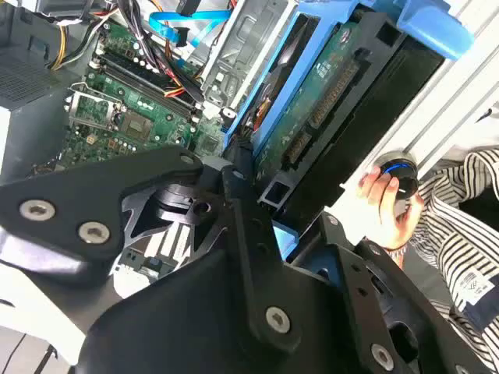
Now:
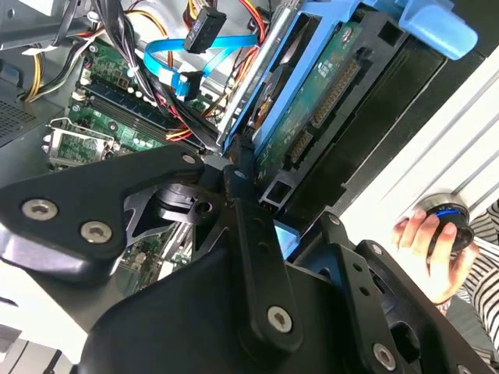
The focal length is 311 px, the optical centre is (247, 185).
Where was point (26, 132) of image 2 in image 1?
[52, 93]
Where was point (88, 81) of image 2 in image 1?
[102, 52]
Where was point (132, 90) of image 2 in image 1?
[137, 60]
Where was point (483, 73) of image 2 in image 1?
hidden
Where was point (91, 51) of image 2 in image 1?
[105, 28]
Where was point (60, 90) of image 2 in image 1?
[78, 62]
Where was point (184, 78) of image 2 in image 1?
[175, 30]
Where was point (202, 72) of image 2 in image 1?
[187, 28]
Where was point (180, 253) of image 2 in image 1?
hidden
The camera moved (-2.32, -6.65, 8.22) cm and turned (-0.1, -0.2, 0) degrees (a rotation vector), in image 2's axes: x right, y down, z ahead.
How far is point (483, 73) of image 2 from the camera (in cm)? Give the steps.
In image 1: hidden, so can't triangulate
Depth ~ 33.4 cm
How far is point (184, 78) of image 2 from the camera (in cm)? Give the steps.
In image 1: (175, 30)
Lens distortion: small
With the camera's turn undone = (175, 30) rotated by (0.1, 0.2, 0) degrees = (176, 29)
Disparity in y = 29 - 78 = -49 px
Pixels from centre = 29 - 185 = -156 px
Depth = (focal length * move down - pixels from centre * move ahead) / disparity = (311 * (-6.65) - (-156) * 8.22) / (-49) = (-2068.15 - (-1282.32)) / (-49) = -785.83 / (-49) = 16.0 cm
